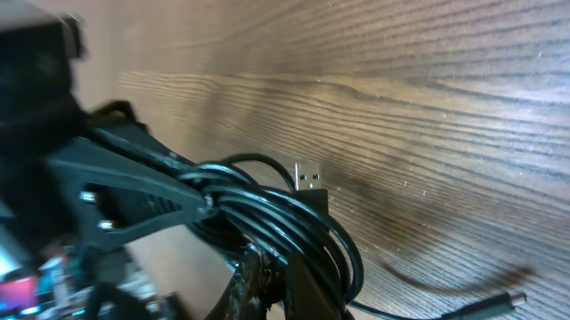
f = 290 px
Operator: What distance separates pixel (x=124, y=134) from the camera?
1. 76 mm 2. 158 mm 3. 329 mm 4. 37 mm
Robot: 2
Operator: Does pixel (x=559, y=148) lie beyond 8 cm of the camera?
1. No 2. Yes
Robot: 2
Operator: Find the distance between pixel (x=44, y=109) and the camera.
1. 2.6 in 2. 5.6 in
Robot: 2
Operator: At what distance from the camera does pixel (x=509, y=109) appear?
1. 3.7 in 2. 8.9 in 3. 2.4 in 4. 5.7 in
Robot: 4
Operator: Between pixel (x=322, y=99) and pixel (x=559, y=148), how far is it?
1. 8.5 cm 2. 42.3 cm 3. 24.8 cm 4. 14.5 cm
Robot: 4
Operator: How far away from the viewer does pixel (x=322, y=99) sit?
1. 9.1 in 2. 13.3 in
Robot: 1
